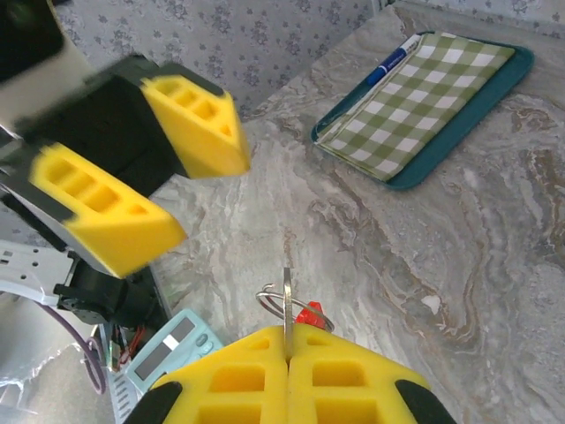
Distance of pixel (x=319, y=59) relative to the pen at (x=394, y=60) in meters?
Measured point to point, the pen at (x=394, y=60) and pixel (x=319, y=59) are 0.19 metres apart.
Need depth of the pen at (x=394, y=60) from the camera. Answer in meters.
The pen at (x=394, y=60) sits 0.61 metres from the camera.
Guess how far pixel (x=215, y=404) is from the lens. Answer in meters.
From where the picture was taken, pixel (x=215, y=404) is about 0.06 metres away.
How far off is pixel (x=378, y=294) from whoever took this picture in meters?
Along the camera's viewing axis, pixel (x=378, y=294) is 0.42 metres out.
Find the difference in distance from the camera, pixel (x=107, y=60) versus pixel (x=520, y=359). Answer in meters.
Behind pixel (x=520, y=359), at a greater camera distance, sits pixel (x=107, y=60), by 0.27 metres.
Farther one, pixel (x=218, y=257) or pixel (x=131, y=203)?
In terms of distance to the camera, between pixel (x=218, y=257) and pixel (x=131, y=203) the larger belongs to pixel (x=218, y=257).
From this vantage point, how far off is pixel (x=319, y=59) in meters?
In this image, the depth of pixel (x=319, y=59) is roughly 0.74 metres.
